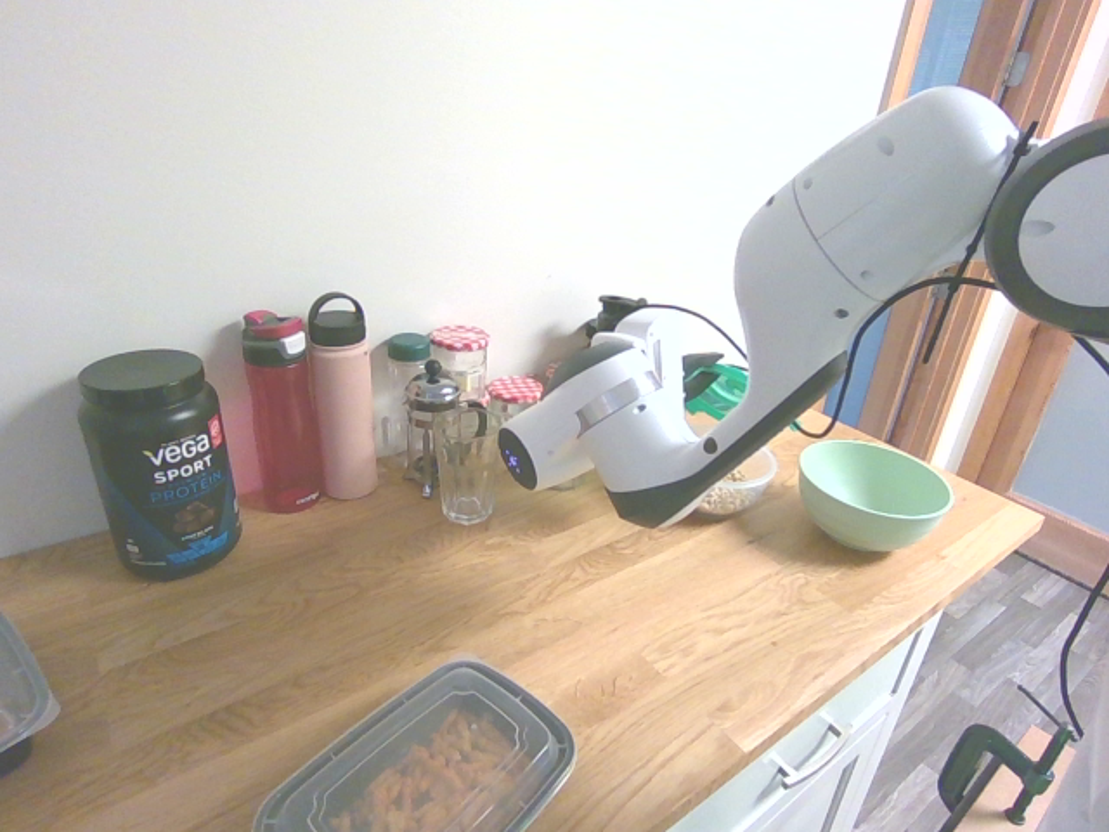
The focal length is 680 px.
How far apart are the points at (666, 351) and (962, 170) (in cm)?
41.9
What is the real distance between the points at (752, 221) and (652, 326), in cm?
26.9
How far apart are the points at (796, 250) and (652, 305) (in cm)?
34.5
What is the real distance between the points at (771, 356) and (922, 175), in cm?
14.9
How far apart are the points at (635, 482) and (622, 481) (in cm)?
1.3
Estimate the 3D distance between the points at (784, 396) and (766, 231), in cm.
12.2
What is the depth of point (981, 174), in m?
0.382
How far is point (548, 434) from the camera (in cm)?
64.4
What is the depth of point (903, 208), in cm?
40.2
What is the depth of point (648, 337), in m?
0.744
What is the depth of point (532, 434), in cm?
65.0
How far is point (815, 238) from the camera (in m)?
0.435
